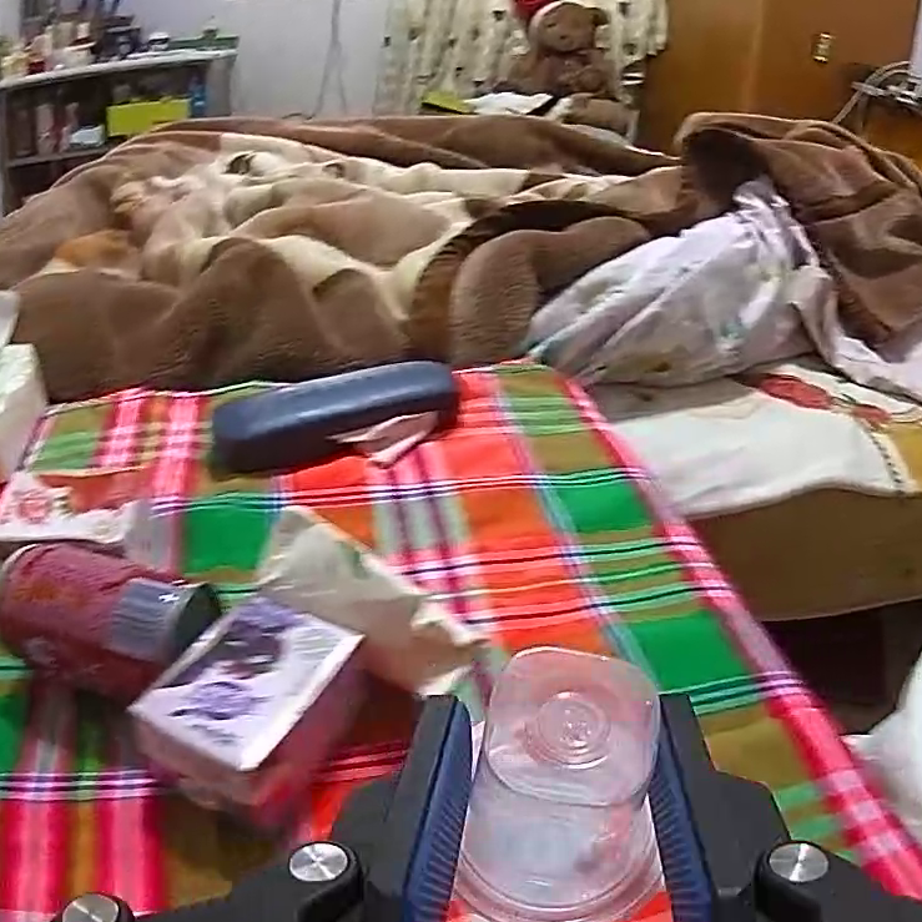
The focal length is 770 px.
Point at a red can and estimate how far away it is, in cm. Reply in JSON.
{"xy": [85, 610], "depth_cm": 23.0}
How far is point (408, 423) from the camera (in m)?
0.42
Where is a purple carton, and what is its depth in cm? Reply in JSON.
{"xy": [253, 705], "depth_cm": 22.1}
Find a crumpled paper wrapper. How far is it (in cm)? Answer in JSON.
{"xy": [372, 590], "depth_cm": 25.3}
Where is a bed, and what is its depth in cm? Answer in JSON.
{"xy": [885, 442], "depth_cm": 76.1}
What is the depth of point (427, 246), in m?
0.81
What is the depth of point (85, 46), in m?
1.63
